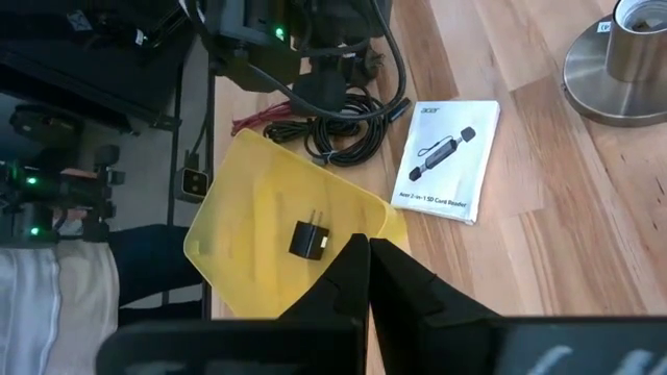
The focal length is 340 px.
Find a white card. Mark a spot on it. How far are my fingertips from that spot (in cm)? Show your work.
Where the fingertips would meet: at (374, 246), depth ≈ 10.9 cm
White card: at (449, 157), depth ≈ 33.4 cm
Forward = object depth - fingertip depth = 33.4 - 10.9 = 22.5 cm
Right of the fingertips ≈ 9.6 cm
Down from the fingertips ≈ -4.9 cm
Distance = √(forward² + right² + down²) = √(22.5² + 9.6² + (-4.9)²) = 24.9 cm
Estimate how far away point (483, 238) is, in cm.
31.0
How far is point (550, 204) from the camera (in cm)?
28.6
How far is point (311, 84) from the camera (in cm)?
29.2
